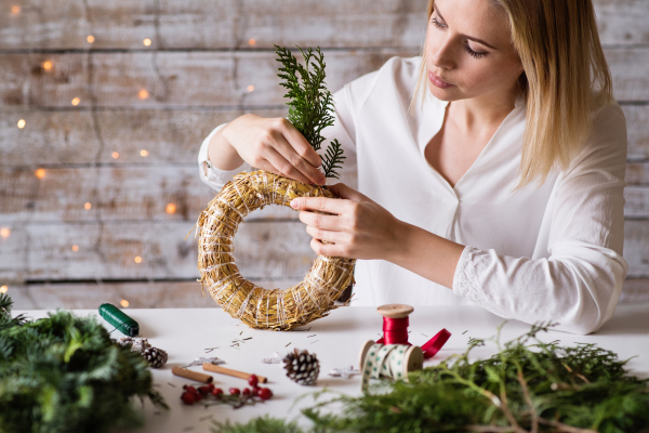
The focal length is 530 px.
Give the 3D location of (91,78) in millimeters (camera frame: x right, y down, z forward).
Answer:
(-878, -520, 2008)

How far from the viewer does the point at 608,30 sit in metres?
1.96

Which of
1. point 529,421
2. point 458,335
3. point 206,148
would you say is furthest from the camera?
point 206,148

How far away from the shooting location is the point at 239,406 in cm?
78

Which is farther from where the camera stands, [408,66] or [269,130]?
[408,66]

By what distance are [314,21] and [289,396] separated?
1.53 metres

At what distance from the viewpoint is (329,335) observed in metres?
1.10

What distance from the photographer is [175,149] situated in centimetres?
205

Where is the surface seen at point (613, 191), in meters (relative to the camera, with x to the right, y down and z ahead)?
(0.66, -0.06, 1.21)

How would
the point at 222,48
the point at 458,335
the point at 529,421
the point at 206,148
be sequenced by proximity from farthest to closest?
the point at 222,48 → the point at 206,148 → the point at 458,335 → the point at 529,421

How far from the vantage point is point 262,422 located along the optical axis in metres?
0.64

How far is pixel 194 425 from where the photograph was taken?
728mm

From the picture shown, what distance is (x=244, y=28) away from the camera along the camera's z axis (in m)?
1.98

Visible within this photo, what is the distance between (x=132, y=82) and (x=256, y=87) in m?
0.47

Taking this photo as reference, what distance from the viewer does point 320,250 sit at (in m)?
1.09

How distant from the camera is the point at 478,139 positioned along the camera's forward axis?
1456 mm

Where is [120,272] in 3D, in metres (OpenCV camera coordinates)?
(-0.82, 0.22, 2.13)

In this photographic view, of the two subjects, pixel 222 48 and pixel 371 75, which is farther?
pixel 222 48

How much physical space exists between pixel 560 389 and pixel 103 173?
183 cm

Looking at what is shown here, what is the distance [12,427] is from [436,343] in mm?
672

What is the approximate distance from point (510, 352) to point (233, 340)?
53cm

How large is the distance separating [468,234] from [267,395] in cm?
81
